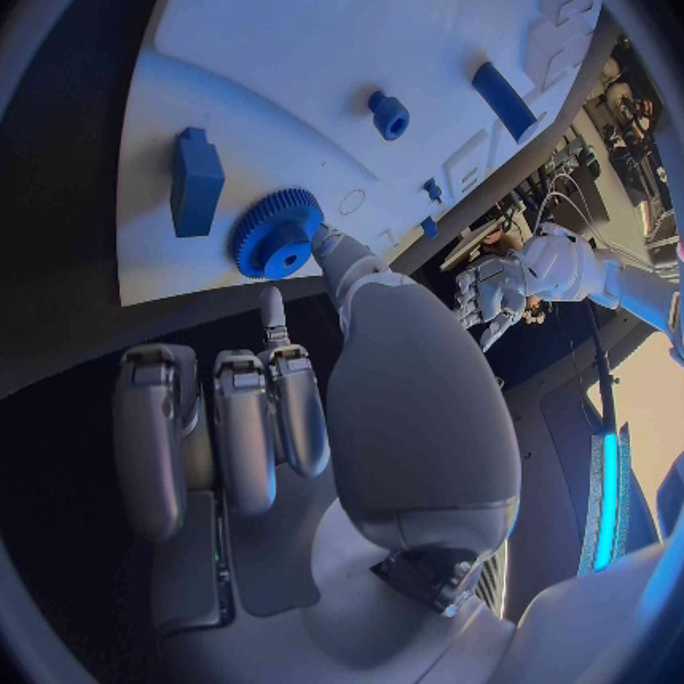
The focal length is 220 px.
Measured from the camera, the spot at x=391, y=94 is 6.6 cm away.
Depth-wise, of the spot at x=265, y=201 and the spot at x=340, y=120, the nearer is the spot at x=340, y=120.
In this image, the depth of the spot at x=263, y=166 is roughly 8.0 cm.
